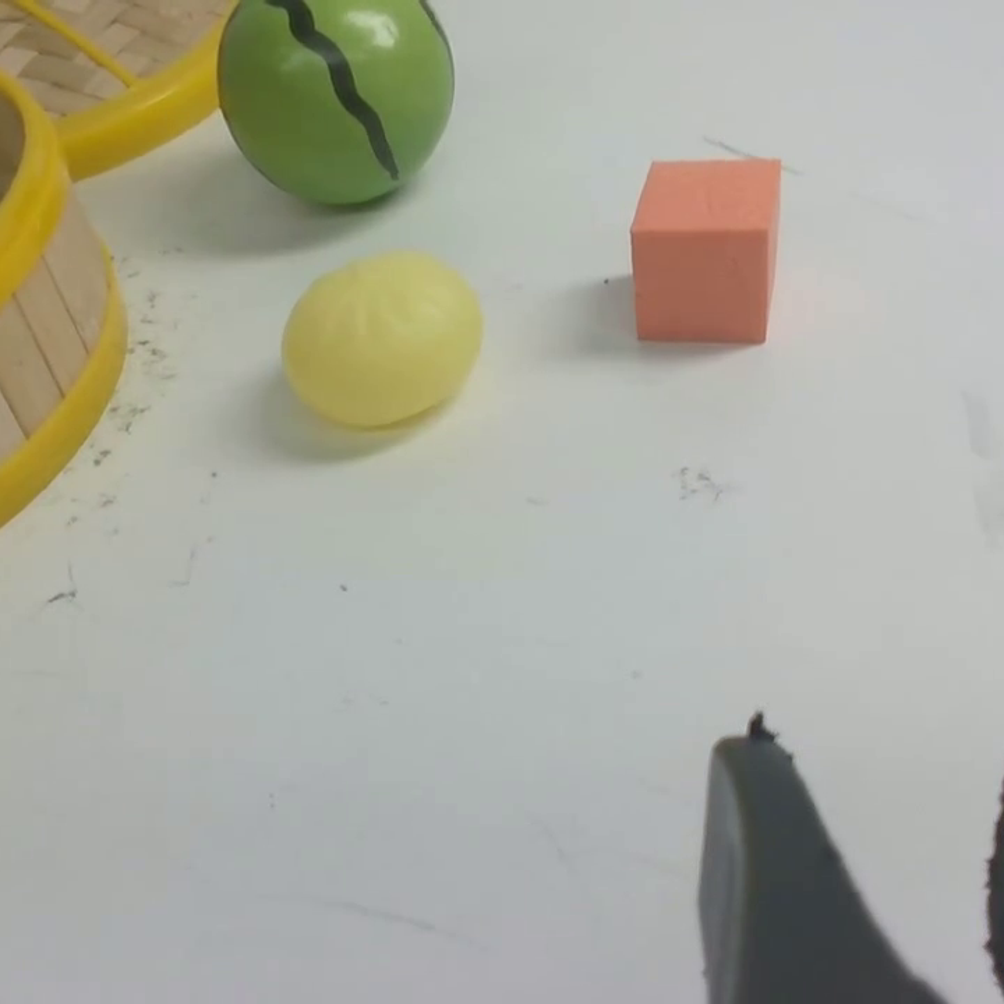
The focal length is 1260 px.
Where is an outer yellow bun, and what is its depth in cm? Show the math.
Pixel: (382, 339)
Edges: (285, 375), (480, 311)
Size in the image = sqrt((480 - 285)^2 + (375 - 311)^2) = 205 px
Real size ≈ 5.2 cm
Distance from the camera = focal length * real size / size in the image = 1260 * 5.2 / 205 = 32.0 cm
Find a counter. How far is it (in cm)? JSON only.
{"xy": [452, 601], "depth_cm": 28.5}
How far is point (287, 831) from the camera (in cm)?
25.2
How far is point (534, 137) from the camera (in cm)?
42.2
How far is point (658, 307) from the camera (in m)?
0.321
